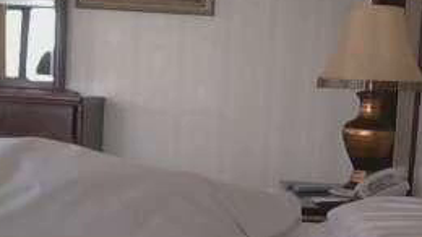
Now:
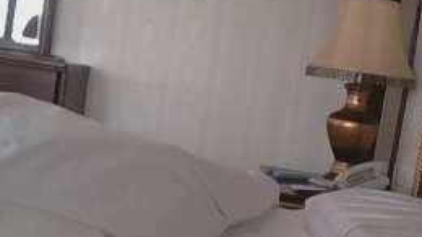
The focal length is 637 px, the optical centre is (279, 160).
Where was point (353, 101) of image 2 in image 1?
[366, 109]
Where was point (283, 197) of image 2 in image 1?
[305, 211]
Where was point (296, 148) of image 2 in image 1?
[314, 160]
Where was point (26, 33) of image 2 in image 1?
[40, 70]
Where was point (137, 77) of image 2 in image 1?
[151, 103]
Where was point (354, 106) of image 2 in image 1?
[368, 113]
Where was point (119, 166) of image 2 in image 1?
[140, 198]
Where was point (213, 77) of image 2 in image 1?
[226, 96]
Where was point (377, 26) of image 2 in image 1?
[384, 33]
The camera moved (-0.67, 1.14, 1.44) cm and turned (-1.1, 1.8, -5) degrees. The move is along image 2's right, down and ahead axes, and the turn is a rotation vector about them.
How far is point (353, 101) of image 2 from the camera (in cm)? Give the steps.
In image 1: (366, 109)
Lens distortion: small
Corrected for the turn = (366, 109) rotated by (1.1, -1.8, 5) degrees = (350, 104)
Parallax in x = 350 - 353 = -3 px, too small to triangulate
Depth by eye: about 252.8 cm
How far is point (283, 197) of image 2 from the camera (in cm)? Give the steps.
In image 1: (305, 211)
Lens distortion: small
Corrected for the turn = (305, 211) rotated by (1.1, -1.8, 5) degrees = (281, 200)
Parallax in y = 200 - 197 = 3 px, too small to triangulate
Depth by eye: about 213.5 cm
